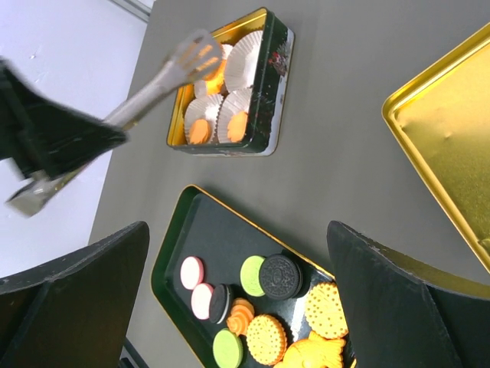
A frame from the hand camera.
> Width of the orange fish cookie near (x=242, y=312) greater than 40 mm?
nope
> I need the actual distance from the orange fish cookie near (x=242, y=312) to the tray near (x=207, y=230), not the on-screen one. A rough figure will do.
131 mm
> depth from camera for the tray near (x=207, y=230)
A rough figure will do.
428 mm
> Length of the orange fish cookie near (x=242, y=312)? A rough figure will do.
38 mm
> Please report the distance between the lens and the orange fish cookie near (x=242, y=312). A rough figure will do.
337 mm
